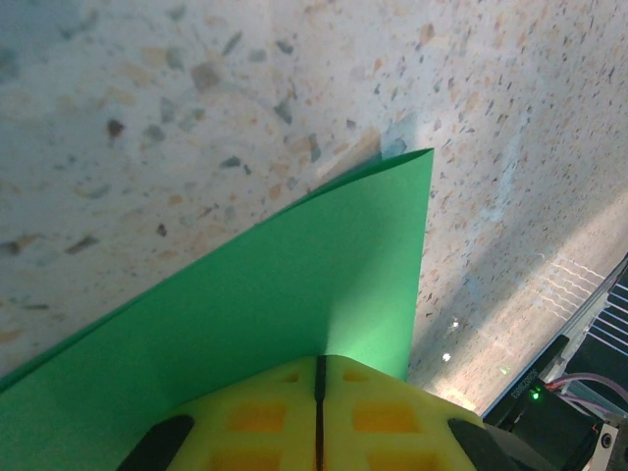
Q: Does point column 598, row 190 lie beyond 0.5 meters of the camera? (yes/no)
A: no
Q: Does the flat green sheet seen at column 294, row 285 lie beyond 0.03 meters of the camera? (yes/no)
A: yes
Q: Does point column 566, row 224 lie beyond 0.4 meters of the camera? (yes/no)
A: no
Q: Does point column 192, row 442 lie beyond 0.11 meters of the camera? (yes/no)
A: no
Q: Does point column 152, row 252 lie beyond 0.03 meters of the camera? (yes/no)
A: yes
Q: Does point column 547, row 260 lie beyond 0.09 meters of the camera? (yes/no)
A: yes
